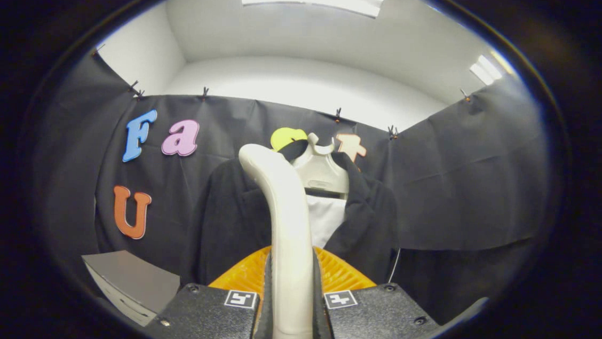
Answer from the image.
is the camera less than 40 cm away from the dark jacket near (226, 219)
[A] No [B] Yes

[B]

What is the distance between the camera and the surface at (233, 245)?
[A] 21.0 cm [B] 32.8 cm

[A]

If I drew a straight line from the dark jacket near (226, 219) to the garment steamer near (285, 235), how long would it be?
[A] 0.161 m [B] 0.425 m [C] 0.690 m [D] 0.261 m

[A]

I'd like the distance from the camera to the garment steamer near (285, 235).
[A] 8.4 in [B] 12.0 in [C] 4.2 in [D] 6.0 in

[C]

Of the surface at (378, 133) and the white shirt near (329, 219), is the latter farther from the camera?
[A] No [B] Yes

[A]

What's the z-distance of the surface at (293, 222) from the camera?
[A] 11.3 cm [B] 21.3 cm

[A]

